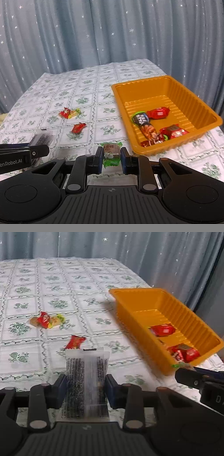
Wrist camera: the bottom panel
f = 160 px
- closest between the spot at pixel (115, 249) and the spot at pixel (199, 276): the spot at pixel (115, 249)
- distance the spot at pixel (137, 335) to the spot at pixel (117, 393): 28.5 cm
- the spot at pixel (144, 241) depth from viewpoint: 90.9 cm
- the spot at pixel (117, 393) range from camera: 10.3 cm
- distance the spot at pixel (110, 283) to the spot at pixel (15, 292): 33.3 cm
- the spot at pixel (15, 292) or the spot at pixel (110, 283) nearer camera: the spot at pixel (15, 292)
- viewer distance to the spot at pixel (137, 335): 37.8 cm
- the spot at pixel (199, 276) → the spot at pixel (144, 241) length: 63.9 cm
